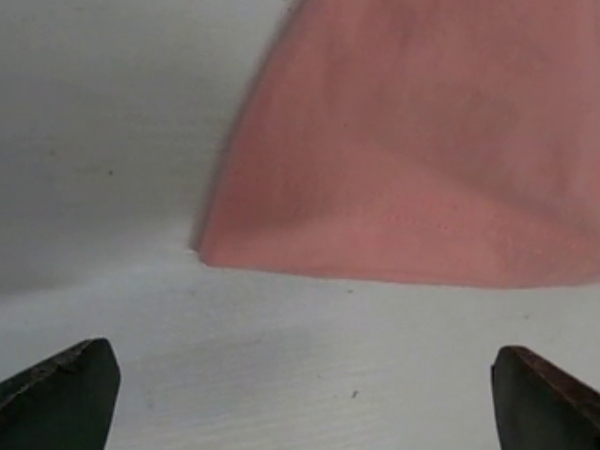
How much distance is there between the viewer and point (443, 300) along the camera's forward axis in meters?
0.219

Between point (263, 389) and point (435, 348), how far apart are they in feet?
0.196

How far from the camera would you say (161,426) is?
198 mm

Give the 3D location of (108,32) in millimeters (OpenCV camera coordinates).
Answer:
(-40, -40, 151)

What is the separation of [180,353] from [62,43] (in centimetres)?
8.6

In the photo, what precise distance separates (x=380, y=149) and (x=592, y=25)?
60mm

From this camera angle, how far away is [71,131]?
156mm

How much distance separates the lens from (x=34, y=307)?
169 mm

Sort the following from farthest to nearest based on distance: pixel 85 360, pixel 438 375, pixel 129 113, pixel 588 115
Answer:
pixel 438 375 > pixel 588 115 > pixel 129 113 > pixel 85 360

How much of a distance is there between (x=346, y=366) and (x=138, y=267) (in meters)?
0.076

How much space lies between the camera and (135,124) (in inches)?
6.33

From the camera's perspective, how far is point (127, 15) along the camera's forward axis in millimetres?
151

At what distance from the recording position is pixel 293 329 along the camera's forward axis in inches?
7.91

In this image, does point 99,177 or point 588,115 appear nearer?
point 99,177

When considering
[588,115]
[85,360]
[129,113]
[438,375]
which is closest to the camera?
[85,360]

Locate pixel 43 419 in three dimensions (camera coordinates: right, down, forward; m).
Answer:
(-0.043, 0.033, 0.116)

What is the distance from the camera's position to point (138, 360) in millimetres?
186

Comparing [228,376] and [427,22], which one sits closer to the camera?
[427,22]

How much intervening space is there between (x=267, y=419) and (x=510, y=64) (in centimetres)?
12.4

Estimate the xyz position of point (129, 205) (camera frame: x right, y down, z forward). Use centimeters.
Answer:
(-4.0, -0.4, 16.8)

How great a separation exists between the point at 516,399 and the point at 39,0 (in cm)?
12.3

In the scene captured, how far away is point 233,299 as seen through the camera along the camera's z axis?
189mm

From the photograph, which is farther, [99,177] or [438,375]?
[438,375]
